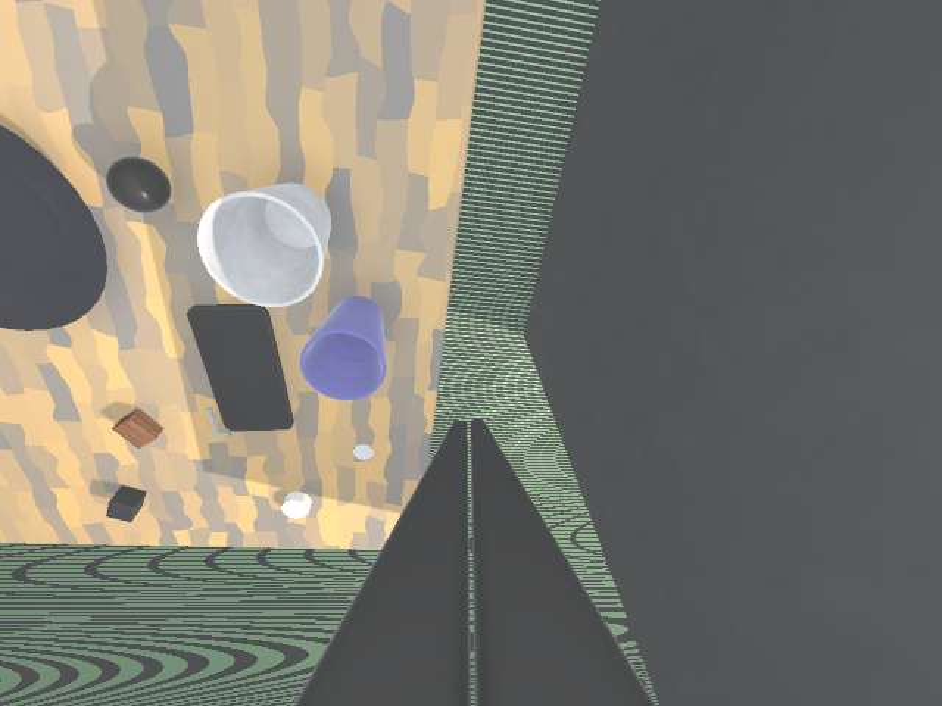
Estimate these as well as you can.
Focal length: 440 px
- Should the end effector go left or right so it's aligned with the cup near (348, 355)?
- left
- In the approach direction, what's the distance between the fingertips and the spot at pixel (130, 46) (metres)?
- 0.307 m
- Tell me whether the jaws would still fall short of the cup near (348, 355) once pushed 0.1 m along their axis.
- yep
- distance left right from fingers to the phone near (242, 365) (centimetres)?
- 23.7 cm left
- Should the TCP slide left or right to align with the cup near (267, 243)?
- left
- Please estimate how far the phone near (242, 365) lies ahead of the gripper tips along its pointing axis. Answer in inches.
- 12.3 in
